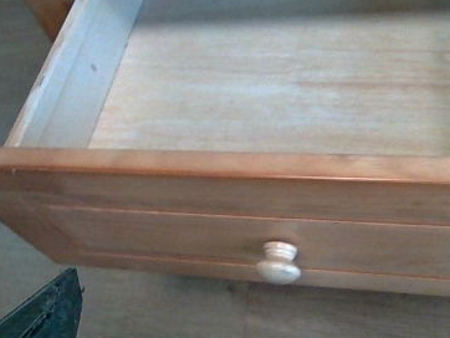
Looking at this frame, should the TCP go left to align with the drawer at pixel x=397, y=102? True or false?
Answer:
false
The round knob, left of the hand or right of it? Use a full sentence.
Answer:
For alignment with the round knob, the direction of travel is right.
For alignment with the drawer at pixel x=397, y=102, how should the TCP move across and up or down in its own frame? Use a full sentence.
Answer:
The in-plane displacement from the gripper axis to the drawer at pixel x=397, y=102 amounts to 11.2 cm to the right and 6.9 cm down.
